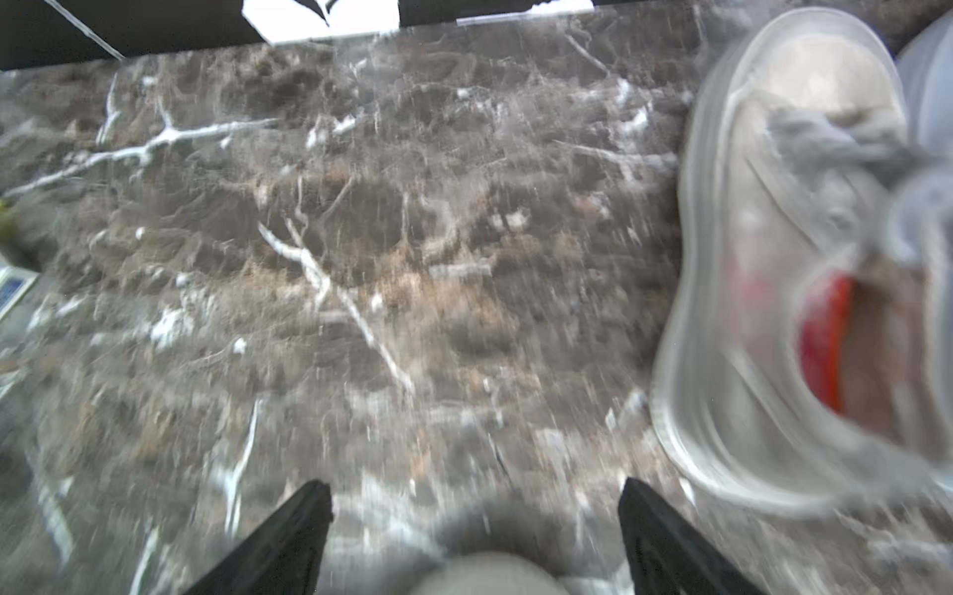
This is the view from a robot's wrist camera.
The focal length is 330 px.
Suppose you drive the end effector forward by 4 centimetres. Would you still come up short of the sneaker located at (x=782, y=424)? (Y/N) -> N.
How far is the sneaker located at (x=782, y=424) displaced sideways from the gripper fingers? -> Right 11.1 centimetres.
